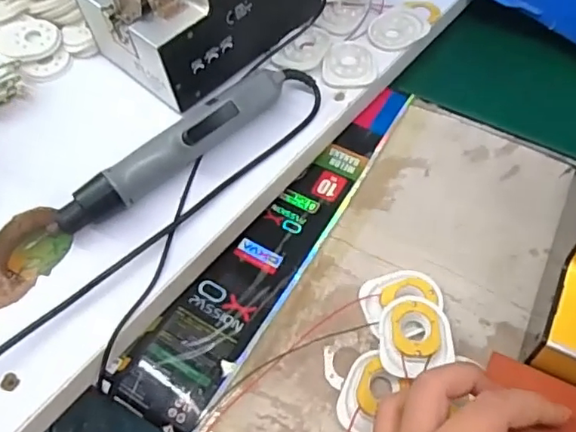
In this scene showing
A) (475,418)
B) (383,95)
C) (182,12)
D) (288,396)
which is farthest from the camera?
(383,95)

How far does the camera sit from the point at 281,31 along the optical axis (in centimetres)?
51.9

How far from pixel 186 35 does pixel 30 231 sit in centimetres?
20.1

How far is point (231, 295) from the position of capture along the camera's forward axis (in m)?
0.433

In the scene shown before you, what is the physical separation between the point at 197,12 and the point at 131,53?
7.0 centimetres

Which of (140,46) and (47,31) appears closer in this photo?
(140,46)

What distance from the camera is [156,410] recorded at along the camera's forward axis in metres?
0.393

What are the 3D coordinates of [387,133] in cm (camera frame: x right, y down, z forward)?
(9.0, -7.5, 49.6)

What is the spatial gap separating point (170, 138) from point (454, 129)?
0.806 feet

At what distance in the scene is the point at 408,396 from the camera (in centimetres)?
32.6

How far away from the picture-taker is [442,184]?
47.0 cm

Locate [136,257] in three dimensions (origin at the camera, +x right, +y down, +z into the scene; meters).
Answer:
(-0.110, 0.029, 0.418)

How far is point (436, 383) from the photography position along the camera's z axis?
32.1 centimetres

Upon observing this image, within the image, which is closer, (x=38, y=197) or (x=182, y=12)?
(x=182, y=12)

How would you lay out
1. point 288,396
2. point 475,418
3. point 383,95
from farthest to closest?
1. point 383,95
2. point 288,396
3. point 475,418

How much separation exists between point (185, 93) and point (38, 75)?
157mm

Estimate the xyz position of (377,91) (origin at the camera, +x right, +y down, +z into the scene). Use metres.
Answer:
(0.084, -0.116, 0.510)

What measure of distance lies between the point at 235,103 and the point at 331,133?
9.6cm

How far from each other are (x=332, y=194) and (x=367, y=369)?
151mm

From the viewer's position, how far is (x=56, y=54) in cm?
53.5

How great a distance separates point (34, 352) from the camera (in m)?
0.393

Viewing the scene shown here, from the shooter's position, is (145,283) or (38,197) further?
(38,197)

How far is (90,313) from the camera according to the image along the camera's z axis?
400 millimetres
